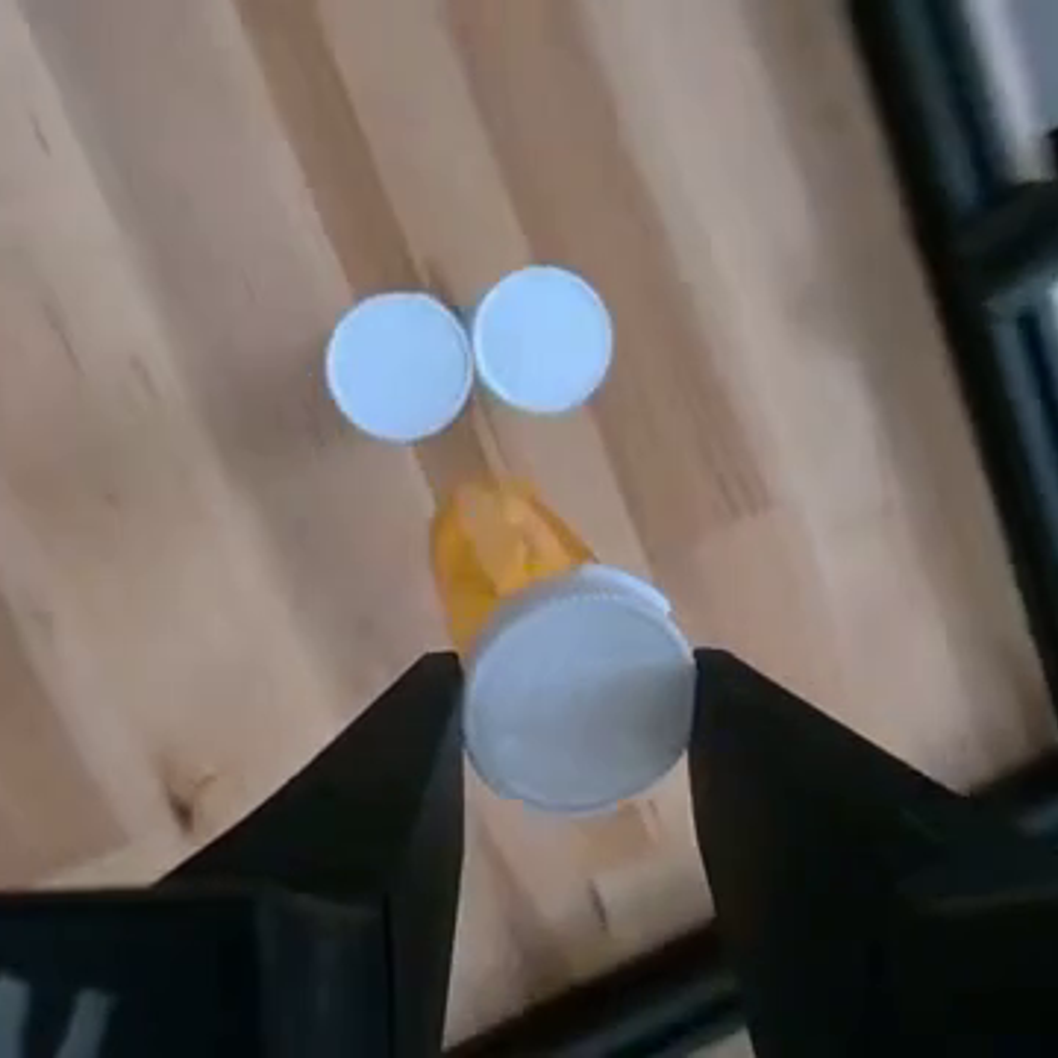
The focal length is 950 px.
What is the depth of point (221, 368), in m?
0.226
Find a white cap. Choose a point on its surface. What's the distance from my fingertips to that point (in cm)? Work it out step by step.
Where the fingertips would meet: at (585, 689), depth: about 10.9 cm
White cap: at (583, 674), depth: about 10.0 cm
Ahead = object depth - fingertip depth = 10.0 - 10.9 = -0.9 cm
Right of the fingertips: about -0.1 cm
Down from the fingertips: about -0.3 cm
Total distance = sqrt(ahead^2 + right^2 + down^2) = sqrt((-0.9)^2 + (-0.1)^2 + (-0.3)^2) = 1.0 cm
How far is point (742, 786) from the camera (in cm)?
8.2
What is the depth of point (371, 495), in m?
0.237
